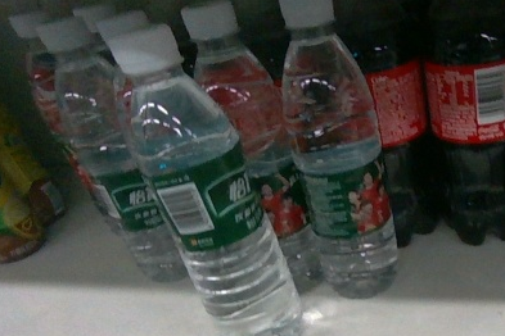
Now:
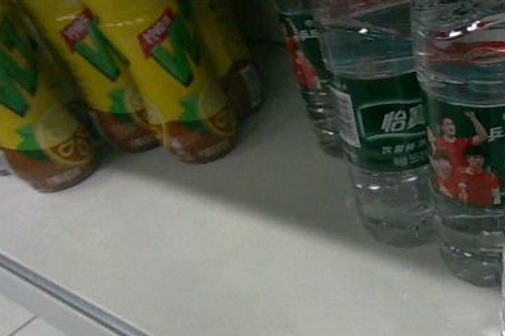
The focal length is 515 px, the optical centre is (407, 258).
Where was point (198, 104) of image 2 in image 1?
[4, 215]
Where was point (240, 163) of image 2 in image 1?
[49, 254]
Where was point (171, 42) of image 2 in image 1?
out of view
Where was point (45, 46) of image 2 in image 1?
out of view
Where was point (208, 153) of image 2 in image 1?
[19, 252]
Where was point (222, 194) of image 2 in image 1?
[34, 278]
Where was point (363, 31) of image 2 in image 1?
[102, 148]
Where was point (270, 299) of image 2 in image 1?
[76, 333]
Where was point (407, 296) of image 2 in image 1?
[174, 309]
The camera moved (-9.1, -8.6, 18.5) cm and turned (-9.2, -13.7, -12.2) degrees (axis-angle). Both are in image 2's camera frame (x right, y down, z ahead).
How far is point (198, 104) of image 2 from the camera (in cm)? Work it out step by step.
In image 1: (4, 215)
Lens distortion: small
Corrected for the turn = (4, 215) rotated by (9.2, 13.7, 12.2) degrees = (187, 77)
Shift in y = 77 - 104 = -27 px
Pixels from centre = 77 - 258 = -181 px
Depth = (focal length * move down - pixels from centre * move ahead) / shift = (515 * (-8.6) - (-181) * 18.5) / (-27) = (-4429 - (-3348.5)) / (-27) = -1080.5 / (-27) = 40.0 cm
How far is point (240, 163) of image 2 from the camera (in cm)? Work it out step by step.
In image 1: (49, 254)
Lens distortion: small
Corrected for the turn = (49, 254) rotated by (9.2, 13.7, 12.2) degrees = (218, 120)
Shift in y = 120 - 163 = -43 px
Pixels from centre = 120 - 258 = -138 px
Depth = (focal length * move down - pixels from centre * move ahead) / shift = (515 * (-8.6) - (-138) * 18.5) / (-43) = (-4429 - (-2553)) / (-43) = -1876 / (-43) = 43.6 cm
